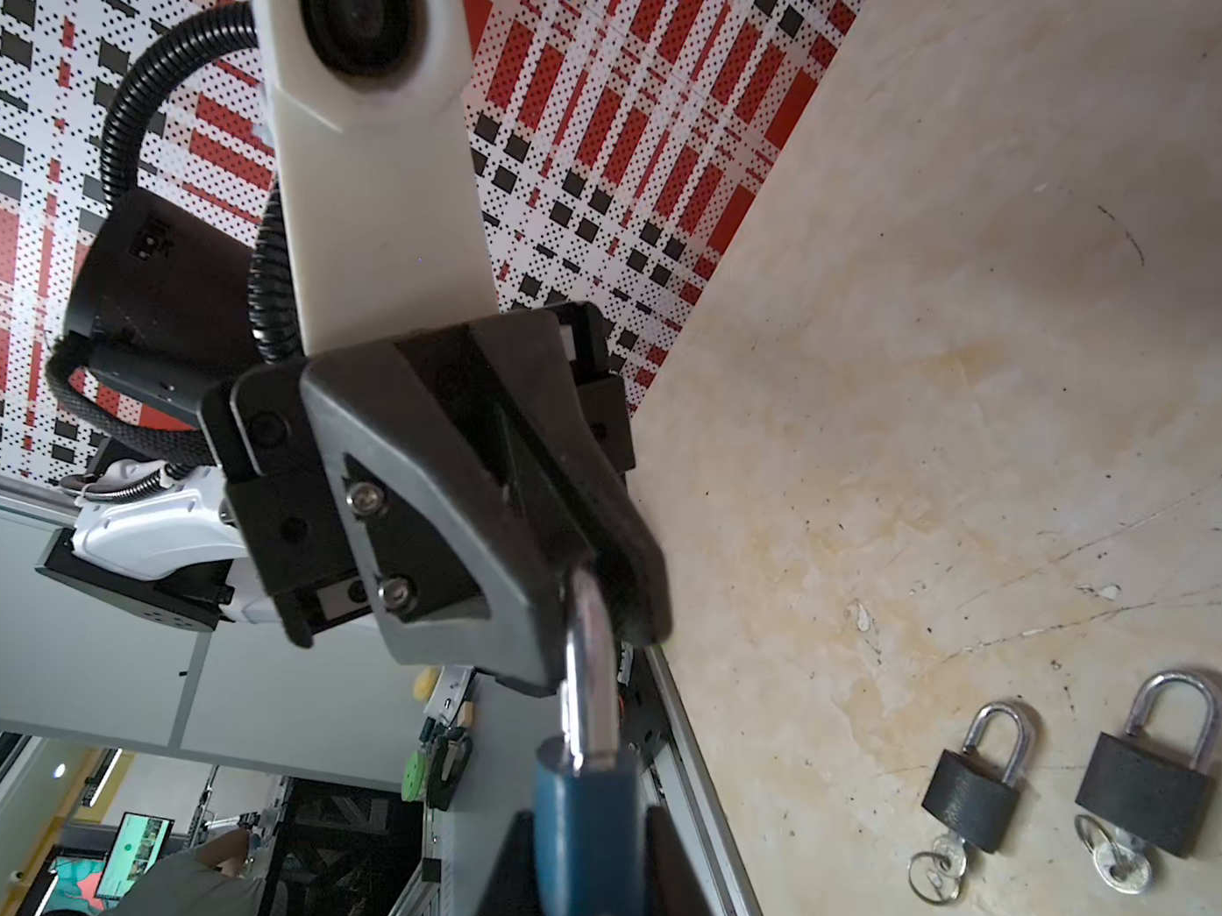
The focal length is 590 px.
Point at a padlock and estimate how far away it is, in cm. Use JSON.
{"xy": [1144, 791], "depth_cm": 21.1}
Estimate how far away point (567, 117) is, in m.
0.61
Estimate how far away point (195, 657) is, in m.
0.86
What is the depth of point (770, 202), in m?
0.59
